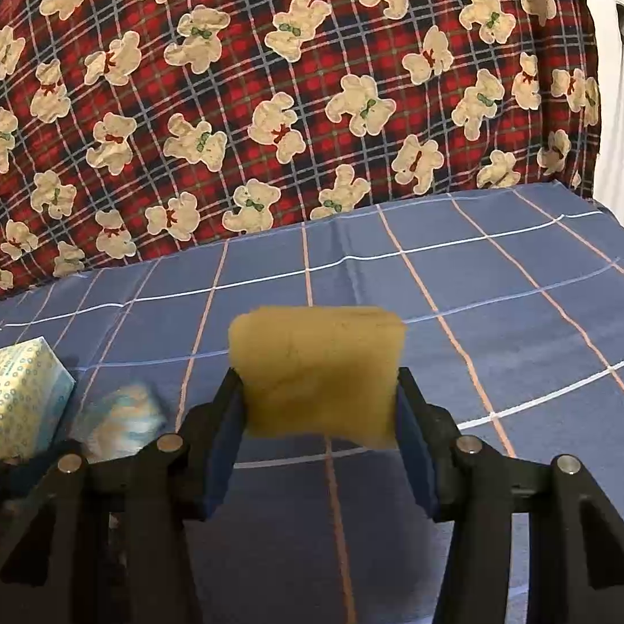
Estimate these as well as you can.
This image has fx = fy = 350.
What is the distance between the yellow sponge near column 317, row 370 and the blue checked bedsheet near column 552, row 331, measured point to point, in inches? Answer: 7.1 inches
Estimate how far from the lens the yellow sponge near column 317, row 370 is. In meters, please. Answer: 0.104 meters
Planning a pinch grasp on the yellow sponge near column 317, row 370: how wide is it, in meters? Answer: 0.053 meters
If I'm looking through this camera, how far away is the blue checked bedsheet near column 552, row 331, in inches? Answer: 7.7 inches
